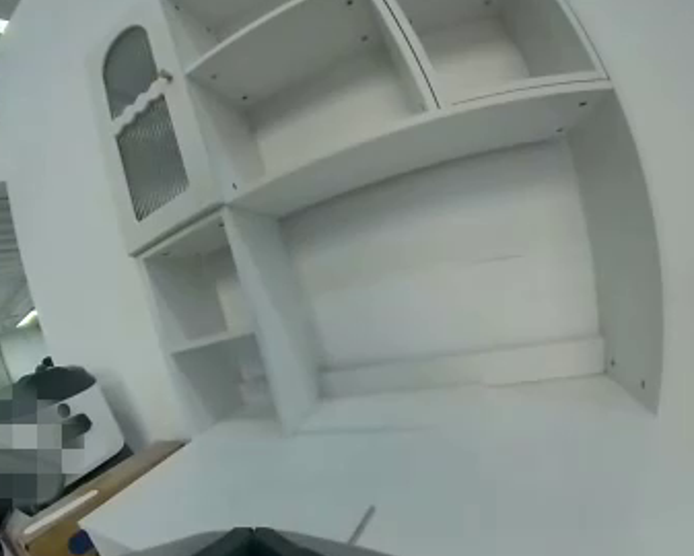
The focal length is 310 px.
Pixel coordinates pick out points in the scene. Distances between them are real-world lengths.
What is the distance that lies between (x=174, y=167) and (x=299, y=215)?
32.8 cm

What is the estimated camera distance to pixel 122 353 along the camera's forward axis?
1040 millimetres

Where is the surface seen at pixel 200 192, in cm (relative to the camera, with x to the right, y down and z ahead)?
(-27.9, -18.5, 59.3)

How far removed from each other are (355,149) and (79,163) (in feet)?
4.197

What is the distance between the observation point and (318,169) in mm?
598

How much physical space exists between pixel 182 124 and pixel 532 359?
0.899m

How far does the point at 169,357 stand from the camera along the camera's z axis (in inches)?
25.79

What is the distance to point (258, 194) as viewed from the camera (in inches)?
24.35

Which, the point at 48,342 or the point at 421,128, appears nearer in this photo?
the point at 421,128

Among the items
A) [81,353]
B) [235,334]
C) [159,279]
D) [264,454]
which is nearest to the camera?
[264,454]

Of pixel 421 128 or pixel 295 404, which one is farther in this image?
pixel 295 404

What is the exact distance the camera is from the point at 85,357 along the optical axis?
1124 mm

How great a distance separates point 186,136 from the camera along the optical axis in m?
0.597

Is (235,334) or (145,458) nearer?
(235,334)

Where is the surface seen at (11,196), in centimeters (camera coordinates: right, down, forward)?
(-196.4, -70.2, 128.1)

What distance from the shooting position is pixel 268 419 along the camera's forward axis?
0.720m

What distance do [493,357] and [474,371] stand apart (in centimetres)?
5.3

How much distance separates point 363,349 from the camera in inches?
31.40

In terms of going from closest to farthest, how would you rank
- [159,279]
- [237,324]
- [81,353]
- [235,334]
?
[235,334]
[159,279]
[237,324]
[81,353]

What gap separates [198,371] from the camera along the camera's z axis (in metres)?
0.726

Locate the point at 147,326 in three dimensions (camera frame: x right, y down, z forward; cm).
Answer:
(-73.3, 14.7, 99.2)

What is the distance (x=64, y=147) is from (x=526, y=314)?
6.033 ft

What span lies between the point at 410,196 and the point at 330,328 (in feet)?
1.221
